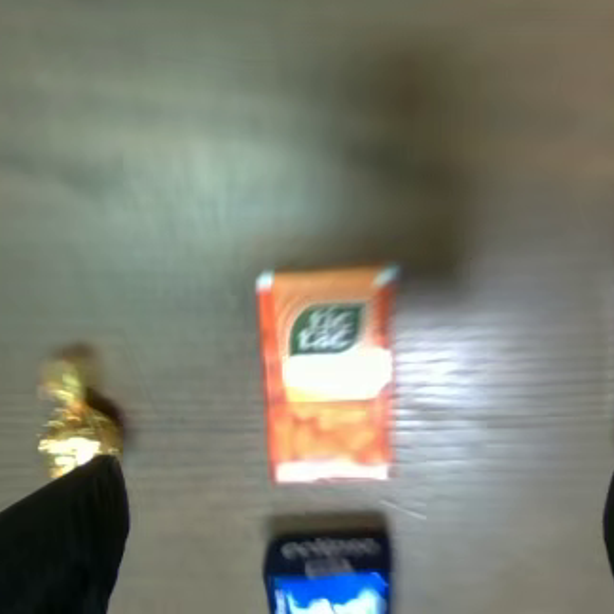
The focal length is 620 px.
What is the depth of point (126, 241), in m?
0.172
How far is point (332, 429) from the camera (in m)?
0.168
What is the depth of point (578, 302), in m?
0.177
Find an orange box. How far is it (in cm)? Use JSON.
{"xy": [325, 372], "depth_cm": 16.3}
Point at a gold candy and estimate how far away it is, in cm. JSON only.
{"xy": [71, 412], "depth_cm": 17.9}
